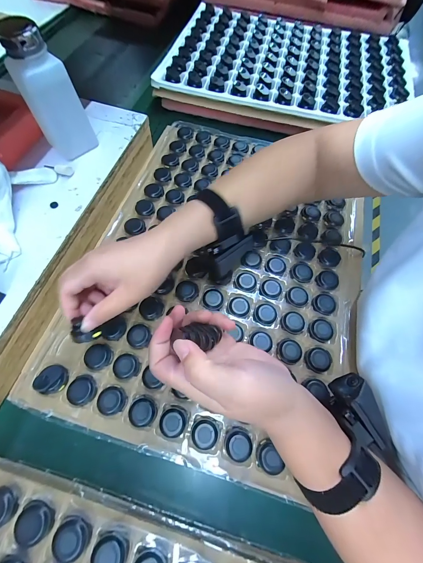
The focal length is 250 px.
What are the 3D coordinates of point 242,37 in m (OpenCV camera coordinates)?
(0.069, -0.546, 0.542)

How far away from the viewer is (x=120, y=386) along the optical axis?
0.29 meters

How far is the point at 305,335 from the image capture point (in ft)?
1.03

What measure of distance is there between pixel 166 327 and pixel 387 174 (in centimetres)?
25.8

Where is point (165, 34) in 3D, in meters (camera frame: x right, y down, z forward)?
(-0.135, -0.722, 0.709)

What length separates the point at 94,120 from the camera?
0.39m

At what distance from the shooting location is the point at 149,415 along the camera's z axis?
27.4cm

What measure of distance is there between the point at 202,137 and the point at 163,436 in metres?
0.48

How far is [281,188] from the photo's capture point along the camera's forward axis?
0.28 meters

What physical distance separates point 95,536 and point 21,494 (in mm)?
80

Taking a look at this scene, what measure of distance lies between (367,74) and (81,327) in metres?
0.69

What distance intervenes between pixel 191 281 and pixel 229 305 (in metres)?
0.06

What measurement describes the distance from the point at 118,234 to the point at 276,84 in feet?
1.43

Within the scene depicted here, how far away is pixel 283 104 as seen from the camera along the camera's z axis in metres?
0.45

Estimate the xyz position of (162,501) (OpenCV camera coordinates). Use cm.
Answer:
(-5.0, 22.7, 26.1)

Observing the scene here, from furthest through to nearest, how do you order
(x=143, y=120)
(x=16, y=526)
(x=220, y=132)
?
1. (x=220, y=132)
2. (x=143, y=120)
3. (x=16, y=526)

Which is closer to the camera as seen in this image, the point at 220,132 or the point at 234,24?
the point at 220,132

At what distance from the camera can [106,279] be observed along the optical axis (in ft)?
0.78

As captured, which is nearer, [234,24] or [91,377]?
[91,377]

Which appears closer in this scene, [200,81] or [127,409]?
[127,409]

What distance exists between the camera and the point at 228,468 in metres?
0.26

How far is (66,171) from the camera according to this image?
33.5 centimetres

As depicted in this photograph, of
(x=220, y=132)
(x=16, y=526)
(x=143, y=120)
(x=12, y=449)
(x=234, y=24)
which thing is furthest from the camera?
(x=234, y=24)
